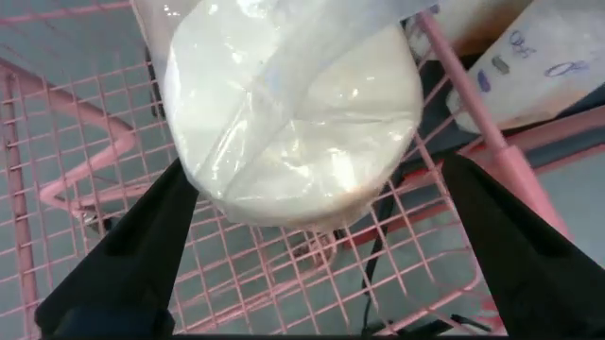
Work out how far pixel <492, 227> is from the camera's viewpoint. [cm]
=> Approx. 9.1 centimetres.
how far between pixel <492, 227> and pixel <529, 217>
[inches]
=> Approx. 0.4 inches.
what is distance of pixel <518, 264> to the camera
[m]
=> Approx. 0.081 metres.
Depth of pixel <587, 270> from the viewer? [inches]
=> Approx. 2.9 inches.
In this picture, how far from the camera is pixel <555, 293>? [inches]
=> Approx. 2.7 inches.
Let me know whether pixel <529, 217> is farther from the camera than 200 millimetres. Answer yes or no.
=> No.
